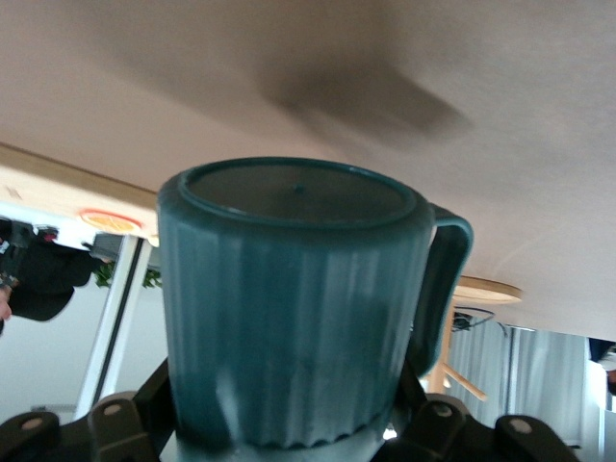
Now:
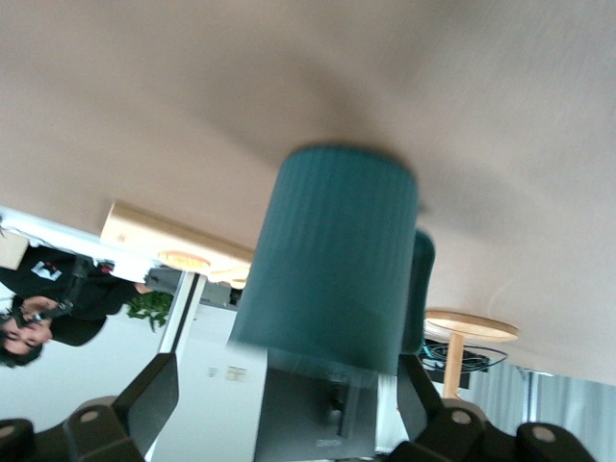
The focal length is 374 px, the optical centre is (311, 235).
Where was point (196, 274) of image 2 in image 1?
[139, 239]
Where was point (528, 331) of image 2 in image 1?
[534, 293]
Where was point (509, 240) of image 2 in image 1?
[595, 155]
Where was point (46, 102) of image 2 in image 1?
out of view
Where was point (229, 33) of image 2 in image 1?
out of view
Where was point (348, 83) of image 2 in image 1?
out of view
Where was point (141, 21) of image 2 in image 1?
out of view
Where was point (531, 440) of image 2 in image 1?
on the gripper
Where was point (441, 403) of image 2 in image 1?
on the gripper
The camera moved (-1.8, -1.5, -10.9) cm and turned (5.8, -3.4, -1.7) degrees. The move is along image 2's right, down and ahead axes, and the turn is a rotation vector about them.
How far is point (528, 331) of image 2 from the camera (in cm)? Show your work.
Match in image 1: (534, 293)
Lens distortion: small
Without the rotation = (534, 293) rotated by (-5.8, 3.4, 1.7) degrees = (568, 343)
Parallax in x = 568 − 528 = 40 px
Pixels from centre = 568 − 311 = 257 px
Depth = (focal length × move right − pixels from centre × move ahead) / parallax = (374 × (-1.8) − 257 × (-10.9)) / 40 = (-673.2 − (-2801.3)) / 40 = 2128.1 / 40 = 53.2 cm
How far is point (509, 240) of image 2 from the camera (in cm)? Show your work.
Match in image 1: (595, 155)
Lens distortion: small
Without the rotation = (595, 155) rotated by (-5.8, 3.4, 1.7) degrees = (629, 200)
Parallax in x = 629 − 509 = 120 px
Pixels from centre = 629 − 311 = 318 px
Depth = (focal length × move right − pixels from centre × move ahead) / parallax = (374 × (-1.8) − 318 × (-10.9)) / 120 = (-673.2 − (-3466.2)) / 120 = 2793 / 120 = 23.3 cm
